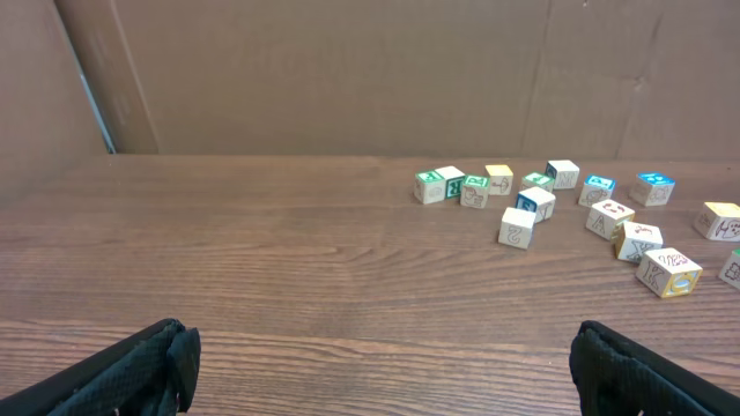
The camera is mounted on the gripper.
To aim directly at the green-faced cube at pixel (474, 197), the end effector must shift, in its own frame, down.
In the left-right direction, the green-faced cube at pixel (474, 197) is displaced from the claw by 128 mm to the right.
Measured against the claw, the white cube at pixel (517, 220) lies right.
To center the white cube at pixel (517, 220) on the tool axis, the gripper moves 151 mm to the right and 108 mm down.
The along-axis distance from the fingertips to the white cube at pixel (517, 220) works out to 271 mm.
